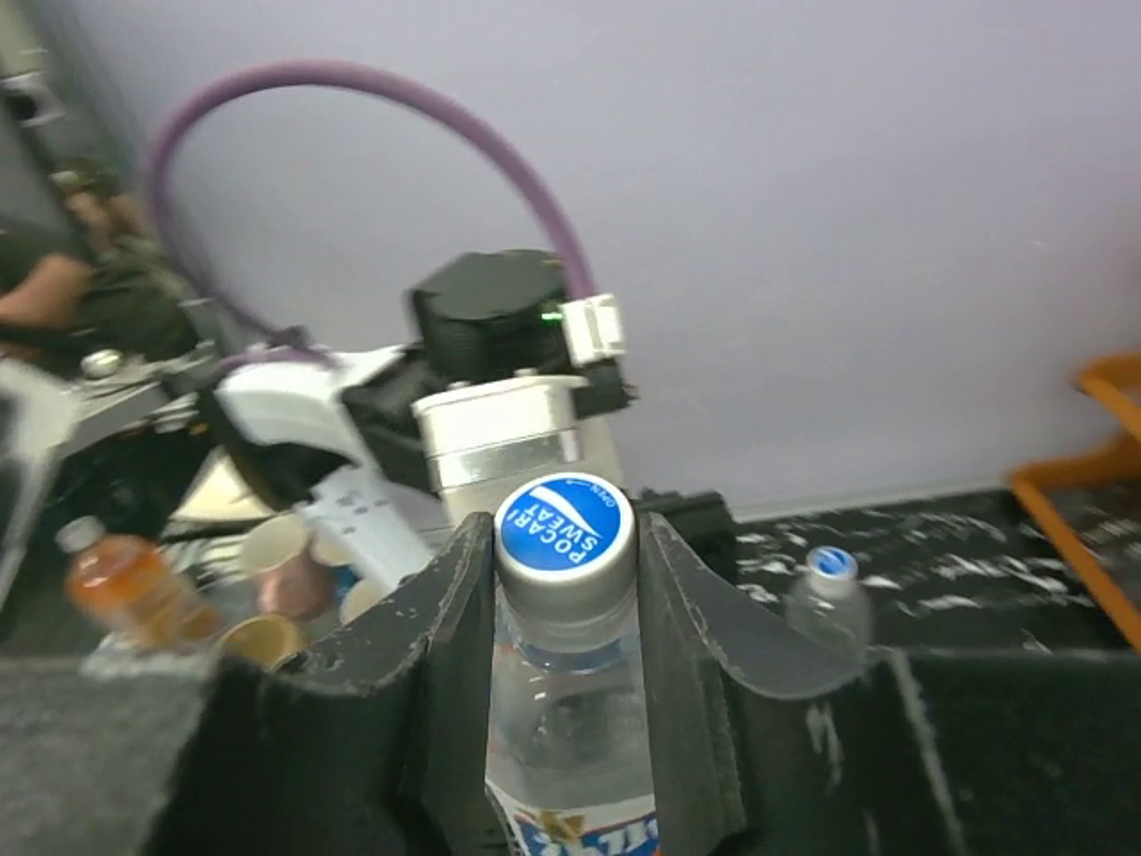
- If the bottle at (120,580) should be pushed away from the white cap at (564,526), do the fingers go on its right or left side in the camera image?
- right
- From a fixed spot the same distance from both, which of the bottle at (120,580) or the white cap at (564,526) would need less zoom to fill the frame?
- the bottle
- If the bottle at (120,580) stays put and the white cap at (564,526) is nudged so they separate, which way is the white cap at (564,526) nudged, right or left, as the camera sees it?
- right
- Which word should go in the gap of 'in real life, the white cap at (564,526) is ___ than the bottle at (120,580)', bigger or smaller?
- smaller
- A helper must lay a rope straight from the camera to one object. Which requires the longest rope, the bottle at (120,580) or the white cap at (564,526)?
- the bottle
